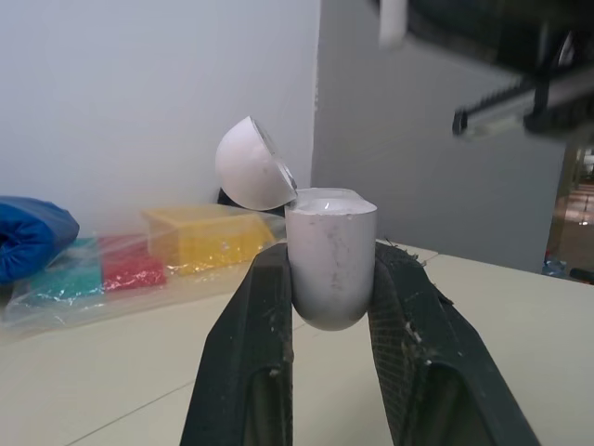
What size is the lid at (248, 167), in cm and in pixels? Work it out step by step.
Actual size ≈ 1.9 cm
Edges: (228, 131), (272, 208)
Apparent size = √((272 - 228)² + (208 - 131)²) = 89 px
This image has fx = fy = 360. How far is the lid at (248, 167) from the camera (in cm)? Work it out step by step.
Depth = focal length × actual size / apparent size = 360 × 1.9 / 89 = 7.7 cm
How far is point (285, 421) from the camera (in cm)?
6.2
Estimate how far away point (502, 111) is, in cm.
12.7
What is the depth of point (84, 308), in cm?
36.6
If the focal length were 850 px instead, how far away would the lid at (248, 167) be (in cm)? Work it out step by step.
Depth = focal length × actual size / apparent size = 850 × 1.9 / 89 = 18.1 cm
